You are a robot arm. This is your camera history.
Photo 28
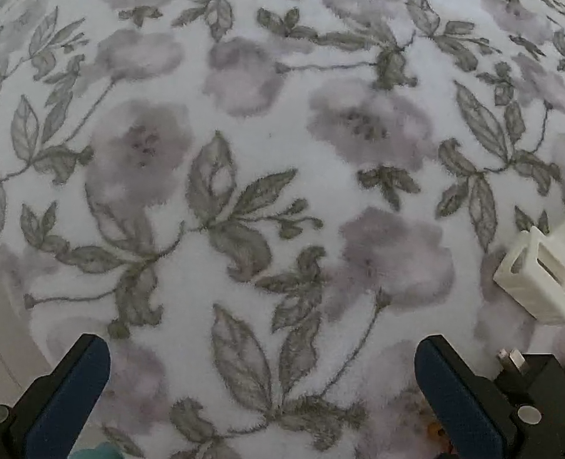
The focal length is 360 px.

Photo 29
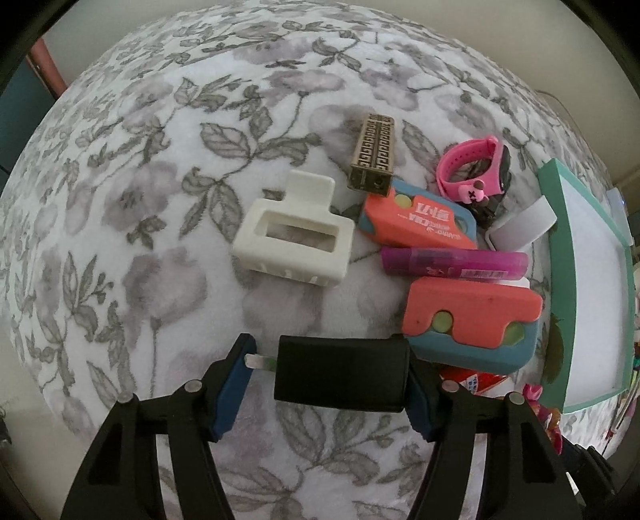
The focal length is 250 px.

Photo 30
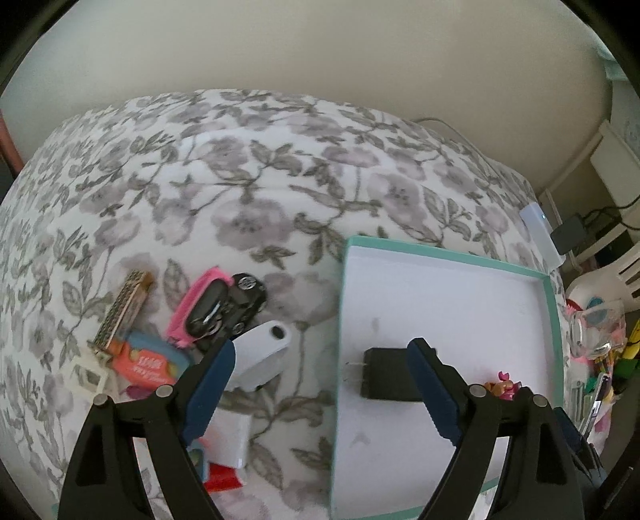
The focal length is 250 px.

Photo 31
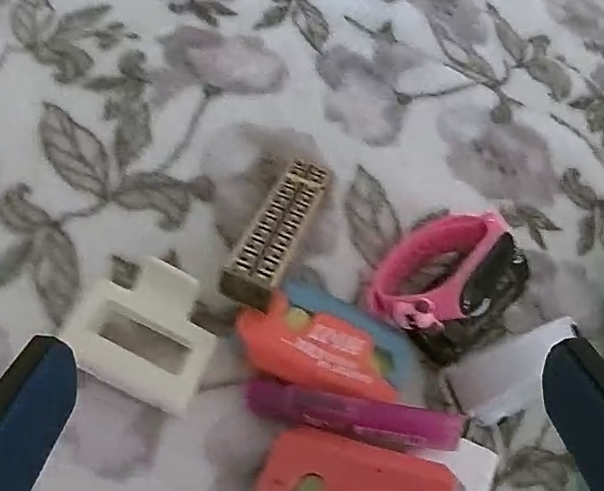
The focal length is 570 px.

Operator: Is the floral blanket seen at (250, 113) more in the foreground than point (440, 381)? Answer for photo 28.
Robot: No
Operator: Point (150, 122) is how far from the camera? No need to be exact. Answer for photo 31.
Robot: About 26 cm
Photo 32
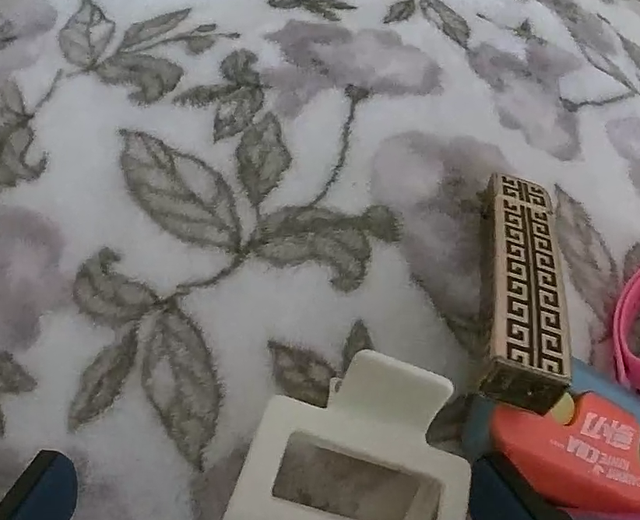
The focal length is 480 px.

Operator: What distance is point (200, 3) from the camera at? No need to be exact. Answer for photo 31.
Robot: About 30 cm
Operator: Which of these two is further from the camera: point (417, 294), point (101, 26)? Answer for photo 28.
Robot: Point (101, 26)
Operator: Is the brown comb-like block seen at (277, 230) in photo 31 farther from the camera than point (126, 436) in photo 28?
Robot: Yes
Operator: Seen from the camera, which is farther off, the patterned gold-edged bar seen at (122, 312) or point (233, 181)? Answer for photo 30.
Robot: Point (233, 181)
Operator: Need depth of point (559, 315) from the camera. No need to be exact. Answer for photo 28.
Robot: About 15 cm
